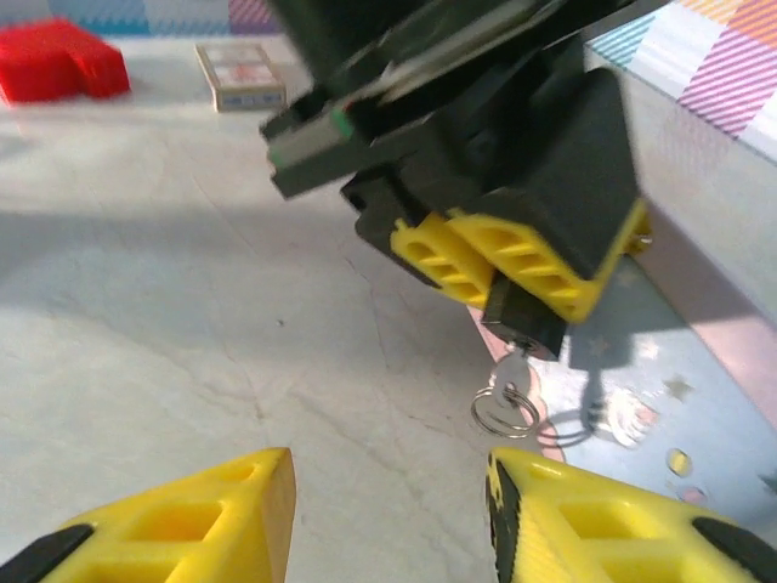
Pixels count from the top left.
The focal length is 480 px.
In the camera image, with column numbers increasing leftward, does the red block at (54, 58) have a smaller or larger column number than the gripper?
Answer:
larger
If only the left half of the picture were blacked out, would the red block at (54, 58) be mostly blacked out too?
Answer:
yes
